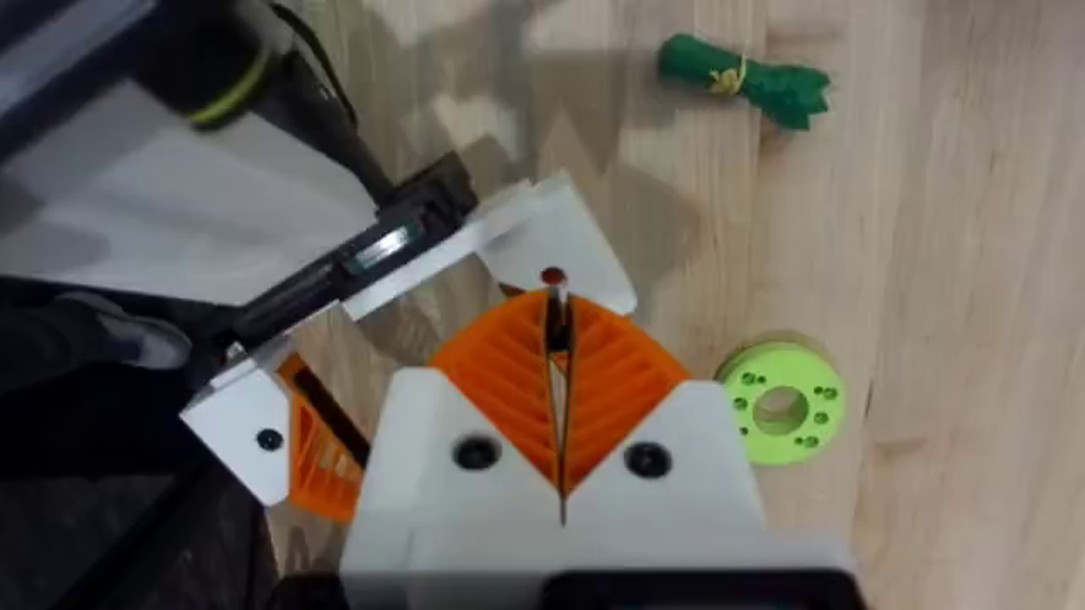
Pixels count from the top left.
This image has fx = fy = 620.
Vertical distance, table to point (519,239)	18.3 cm
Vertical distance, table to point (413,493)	30.8 cm
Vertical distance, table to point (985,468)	0.0 cm
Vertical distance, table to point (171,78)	29.3 cm
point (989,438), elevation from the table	0.0 cm
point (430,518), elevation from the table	31.3 cm
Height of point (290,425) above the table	18.2 cm
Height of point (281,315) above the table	19.0 cm
